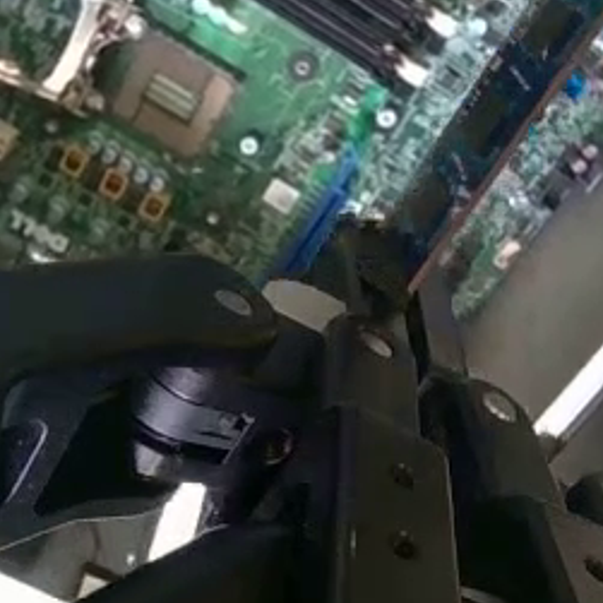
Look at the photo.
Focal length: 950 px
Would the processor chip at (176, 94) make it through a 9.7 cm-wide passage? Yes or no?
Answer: Yes
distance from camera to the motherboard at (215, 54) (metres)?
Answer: Around 0.373 m
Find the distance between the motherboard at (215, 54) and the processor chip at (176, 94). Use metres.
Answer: Around 0.023 m
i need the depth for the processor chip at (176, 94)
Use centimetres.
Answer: Around 37.9 cm
